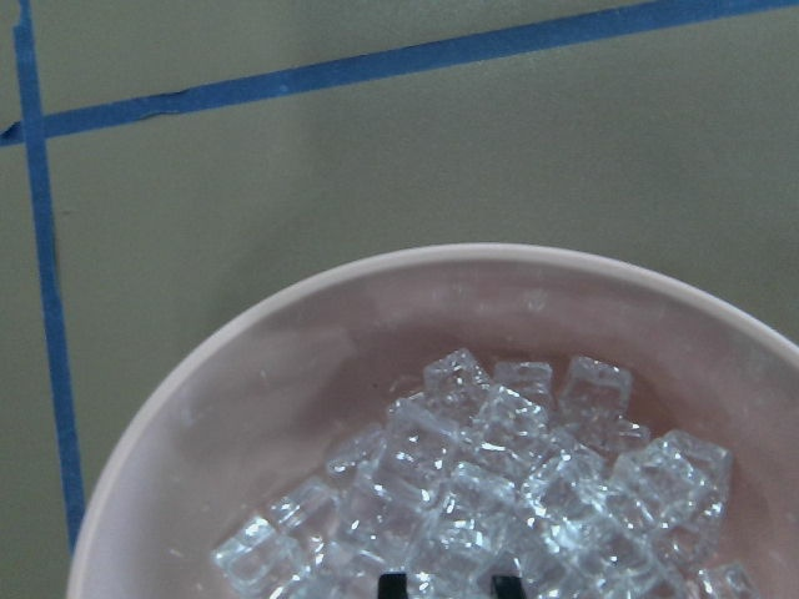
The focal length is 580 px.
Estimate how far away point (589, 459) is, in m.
0.176
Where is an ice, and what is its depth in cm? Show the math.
Pixel: (528, 379)
Edges: (502, 385), (551, 385)
Span in pixels = 551 - 502 = 49 px
Physical span ~ 1.6 cm
Depth = focal length * physical span / span in pixels = 580 * 1.6 / 49 = 18.9 cm
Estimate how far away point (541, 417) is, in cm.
18.3
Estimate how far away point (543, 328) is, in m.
0.171
